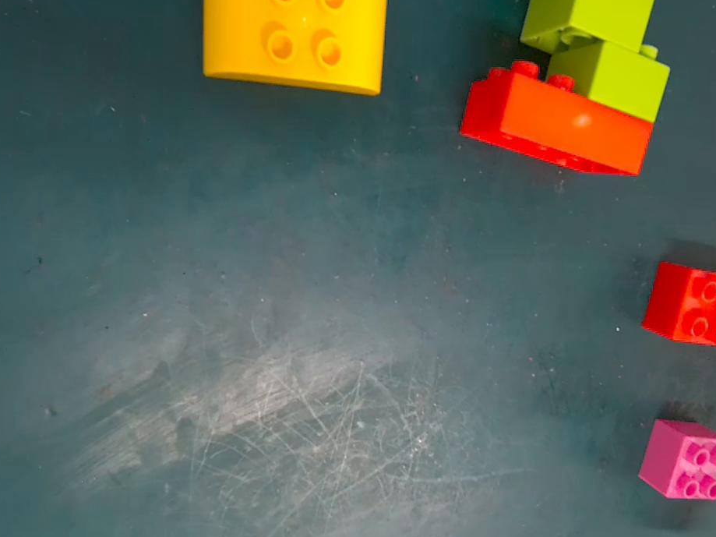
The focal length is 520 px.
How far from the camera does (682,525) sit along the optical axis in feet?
0.97

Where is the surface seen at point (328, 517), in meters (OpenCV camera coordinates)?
(-0.013, 0.105, 0.230)

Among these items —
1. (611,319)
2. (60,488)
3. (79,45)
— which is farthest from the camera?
(611,319)

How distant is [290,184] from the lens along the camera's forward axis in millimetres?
200

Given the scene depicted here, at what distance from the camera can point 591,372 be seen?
0.842ft

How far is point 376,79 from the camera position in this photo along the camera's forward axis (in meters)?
0.19

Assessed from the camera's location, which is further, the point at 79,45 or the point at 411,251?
the point at 411,251

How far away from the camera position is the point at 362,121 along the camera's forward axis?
20.3 cm

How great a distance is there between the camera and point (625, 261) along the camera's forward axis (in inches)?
9.85

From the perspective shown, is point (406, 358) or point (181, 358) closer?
point (181, 358)

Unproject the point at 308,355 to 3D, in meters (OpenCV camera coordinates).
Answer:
(-0.020, 0.034, 0.214)

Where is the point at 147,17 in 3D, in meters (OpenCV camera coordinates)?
(-0.070, -0.077, 0.177)

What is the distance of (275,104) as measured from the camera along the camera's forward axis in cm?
19.3

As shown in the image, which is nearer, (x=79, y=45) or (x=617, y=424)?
(x=79, y=45)

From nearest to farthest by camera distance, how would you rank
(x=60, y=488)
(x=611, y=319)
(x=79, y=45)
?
(x=79, y=45), (x=60, y=488), (x=611, y=319)

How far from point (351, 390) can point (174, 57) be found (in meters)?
0.14

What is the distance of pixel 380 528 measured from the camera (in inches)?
9.41

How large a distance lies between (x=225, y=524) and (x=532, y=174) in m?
0.19

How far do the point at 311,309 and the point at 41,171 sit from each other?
4.09 inches

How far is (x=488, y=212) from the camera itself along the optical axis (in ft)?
0.74

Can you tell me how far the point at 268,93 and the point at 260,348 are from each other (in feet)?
0.30

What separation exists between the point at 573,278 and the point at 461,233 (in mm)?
62
